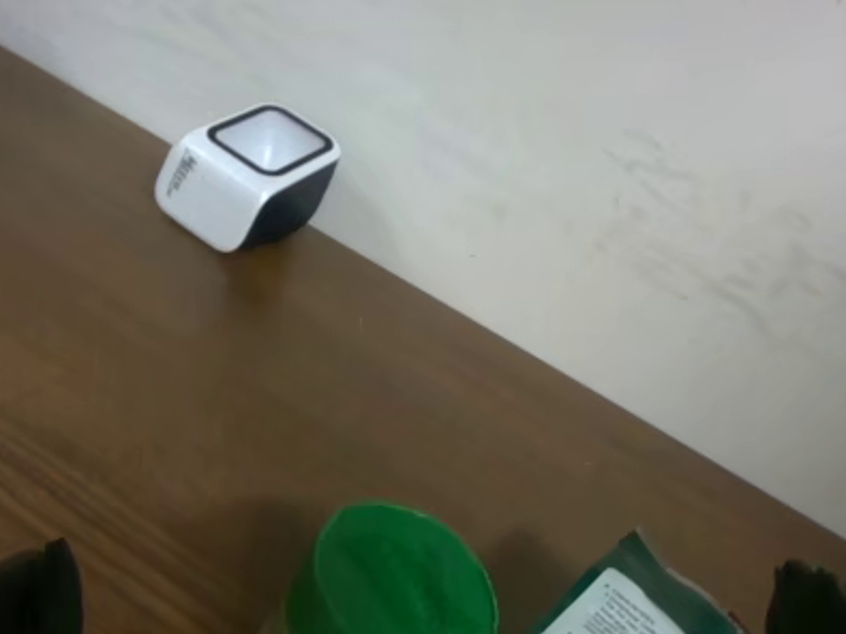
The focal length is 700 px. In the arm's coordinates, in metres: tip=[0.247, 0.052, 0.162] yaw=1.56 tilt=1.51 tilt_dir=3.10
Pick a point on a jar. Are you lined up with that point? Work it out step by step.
Jar: pixel (380, 622)
Spot straight below the gripper: below the image
Error right in the image ≈ 0.031 m
Error up in the image ≈ 0.073 m
Image right, in the arm's axes = (cos(yaw), sin(yaw)) = (cos(1.56), sin(1.56)) = (0.011, 1.000)
Image up, in the arm's axes = (-sin(yaw), cos(yaw)) = (-1.000, 0.011)
Move = error right × image right + error up × image up = 0.031 × (0.011, 1.000) + 0.073 × (-1.000, 0.011) = (-0.073, 0.032) m
Target = tip + move = (0.247, 0.052) + (-0.073, 0.032) = (0.174, 0.084) m
Distance to move = √((-0.073)² + 0.032²) = 0.080 m
Lined up (within 0.02 m)? 0.080 ≥ 0.02, so no
